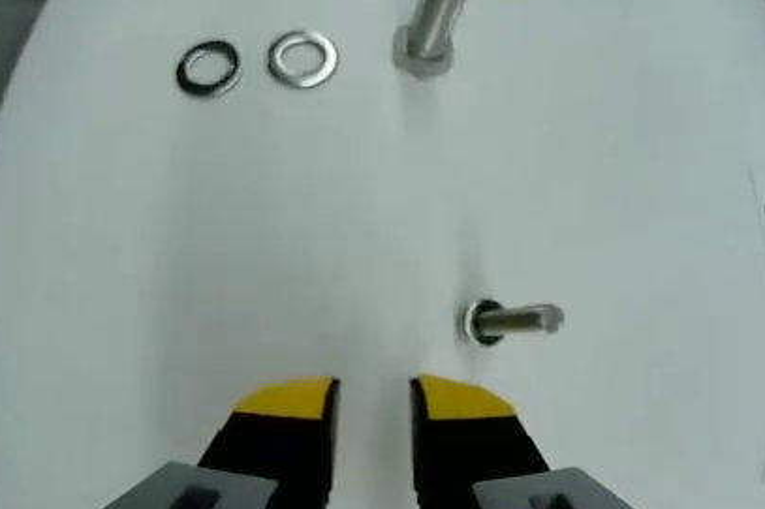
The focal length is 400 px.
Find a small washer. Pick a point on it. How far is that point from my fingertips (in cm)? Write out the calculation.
Where the fingertips would meet: pixel (373, 385), depth ≈ 12.5 cm
Small washer: pixel (303, 81), depth ≈ 18.4 cm
Ahead = object depth − fingertip depth = 18.4 − 12.5 = 5.9 cm
Right of the fingertips ≈ -3.2 cm
Down from the fingertips ≈ -12.0 cm
Straight-line distance = √(ahead² + right² + down²) = √(5.9² + (-3.2)² + (-12.0)²) = 13.7 cm
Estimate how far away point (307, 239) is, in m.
0.16
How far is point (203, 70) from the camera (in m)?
0.18
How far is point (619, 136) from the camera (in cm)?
20.4
